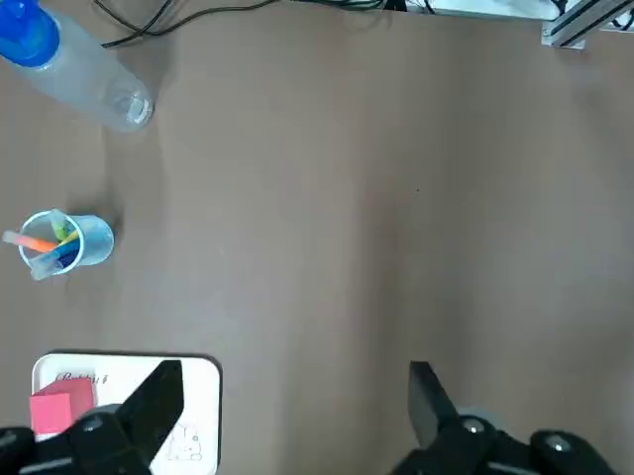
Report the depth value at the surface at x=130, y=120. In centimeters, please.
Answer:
58.0 centimeters
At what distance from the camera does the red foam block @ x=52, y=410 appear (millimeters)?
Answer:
577 millimeters
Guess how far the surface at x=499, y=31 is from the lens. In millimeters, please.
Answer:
641 millimeters
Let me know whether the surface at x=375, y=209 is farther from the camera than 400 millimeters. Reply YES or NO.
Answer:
YES
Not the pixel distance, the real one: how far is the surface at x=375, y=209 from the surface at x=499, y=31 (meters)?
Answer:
0.366 meters
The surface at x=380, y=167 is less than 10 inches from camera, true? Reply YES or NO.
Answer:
NO
